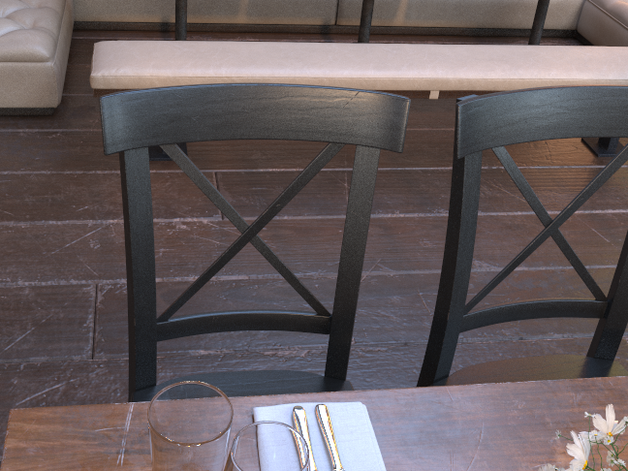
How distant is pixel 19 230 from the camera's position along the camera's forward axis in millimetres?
2687

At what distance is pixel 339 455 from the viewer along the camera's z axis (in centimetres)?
110

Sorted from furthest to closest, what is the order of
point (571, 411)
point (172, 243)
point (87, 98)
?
1. point (87, 98)
2. point (172, 243)
3. point (571, 411)

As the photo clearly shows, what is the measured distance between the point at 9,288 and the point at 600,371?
1.61 m

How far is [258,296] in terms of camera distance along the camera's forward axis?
2.53m

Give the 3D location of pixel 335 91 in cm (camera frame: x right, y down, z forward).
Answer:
(3, -23, 134)

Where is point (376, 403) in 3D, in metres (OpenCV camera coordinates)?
(0.08, 0.23, 1.19)

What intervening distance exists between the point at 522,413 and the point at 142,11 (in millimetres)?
3366

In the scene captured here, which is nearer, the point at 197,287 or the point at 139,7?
the point at 197,287

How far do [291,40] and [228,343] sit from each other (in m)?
2.29

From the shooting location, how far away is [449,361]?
1629 millimetres

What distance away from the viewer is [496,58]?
3200 mm

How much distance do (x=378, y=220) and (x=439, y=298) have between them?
1391mm

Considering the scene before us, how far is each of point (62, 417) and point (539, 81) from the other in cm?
246

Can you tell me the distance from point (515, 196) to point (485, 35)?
5.45 feet

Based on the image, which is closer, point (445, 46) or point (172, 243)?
point (172, 243)

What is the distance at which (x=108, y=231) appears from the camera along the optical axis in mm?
2728

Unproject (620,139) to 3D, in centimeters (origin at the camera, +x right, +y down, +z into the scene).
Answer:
(129, -41, 364)

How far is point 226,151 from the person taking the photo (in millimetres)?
3235

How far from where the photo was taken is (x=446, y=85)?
3.07 m

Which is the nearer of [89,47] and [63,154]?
[63,154]

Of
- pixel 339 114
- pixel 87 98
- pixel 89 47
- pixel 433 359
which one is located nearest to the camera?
pixel 339 114

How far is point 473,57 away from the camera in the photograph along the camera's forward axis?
3189 mm
